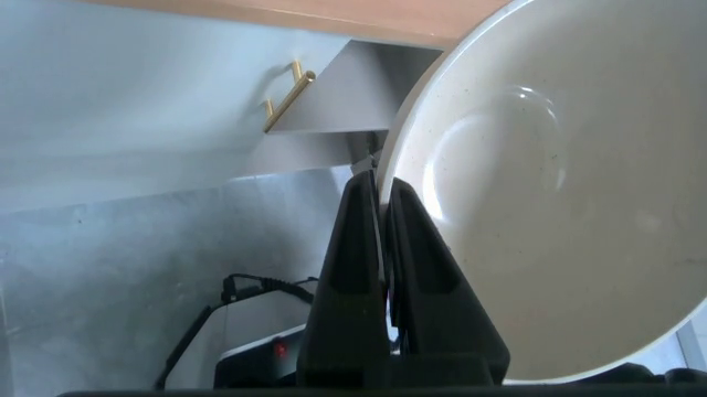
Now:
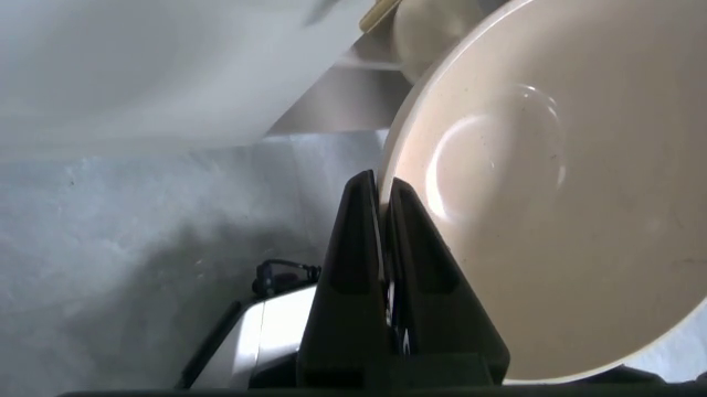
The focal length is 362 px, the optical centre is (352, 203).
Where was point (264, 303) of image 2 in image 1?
[227, 306]
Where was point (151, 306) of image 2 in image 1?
[142, 317]
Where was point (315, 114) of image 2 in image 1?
[276, 157]
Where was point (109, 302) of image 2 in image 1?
[109, 315]
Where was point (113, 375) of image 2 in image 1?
[111, 374]
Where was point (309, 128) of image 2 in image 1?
[267, 171]
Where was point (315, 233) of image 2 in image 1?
[278, 254]
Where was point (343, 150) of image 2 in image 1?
[302, 184]
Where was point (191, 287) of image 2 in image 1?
[175, 301]
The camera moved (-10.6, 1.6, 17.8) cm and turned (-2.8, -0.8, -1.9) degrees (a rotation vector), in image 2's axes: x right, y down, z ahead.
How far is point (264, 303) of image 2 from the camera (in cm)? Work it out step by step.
Same point in image 1: (227, 306)
Lens distortion: small
Corrected for the turn = (227, 306) rotated by (2.8, 0.8, 1.9) degrees = (231, 283)
Shift in x = 231 - 264 = -33 px
Pixels from centre = 231 - 352 = -121 px
Depth = (focal length · move right - pixels from centre · move ahead) / shift = (362 · (-10.6) - (-121) · 17.8) / (-33) = (-3837.2 - (-2153.8)) / (-33) = -1683.4 / (-33) = 51.0 cm
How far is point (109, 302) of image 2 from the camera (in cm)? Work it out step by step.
Same point in image 1: (109, 315)
Lens distortion: small
Corrected for the turn = (109, 315) rotated by (2.8, 0.8, 1.9) degrees = (116, 287)
Shift in y = 287 - 302 = -15 px
Pixels from centre = 287 - 203 = 84 px
Depth = (focal length · move down - pixels from centre · move ahead) / shift = (362 · 1.6 - 84 · 17.8) / (-15) = (579.2 - 1495.2) / (-15) = -916 / (-15) = 61.1 cm
